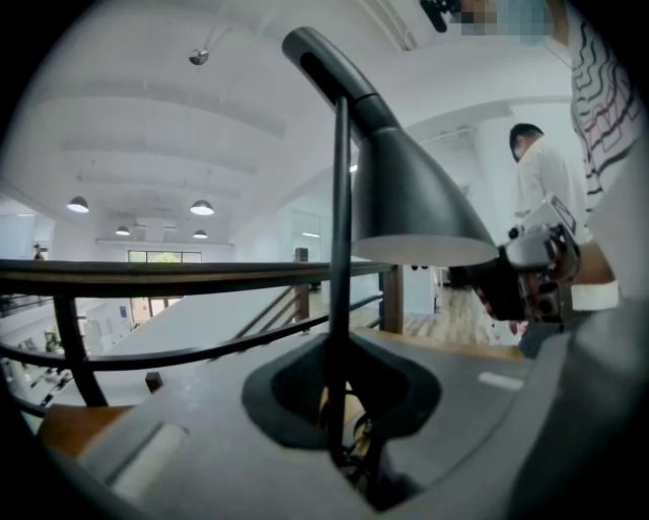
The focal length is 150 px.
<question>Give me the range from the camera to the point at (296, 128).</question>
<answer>Somewhere near 2.25 m.</answer>
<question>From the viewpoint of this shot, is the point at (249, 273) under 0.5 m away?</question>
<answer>Yes</answer>
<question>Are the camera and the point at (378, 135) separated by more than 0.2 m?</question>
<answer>No</answer>
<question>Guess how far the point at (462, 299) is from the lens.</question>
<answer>Somewhere near 3.34 m.</answer>
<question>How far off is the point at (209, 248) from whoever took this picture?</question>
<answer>The depth is 5.27 m.</answer>
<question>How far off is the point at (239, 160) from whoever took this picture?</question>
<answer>Somewhere near 3.03 m.</answer>
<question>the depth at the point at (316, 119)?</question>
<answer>That's 1.88 m.</answer>
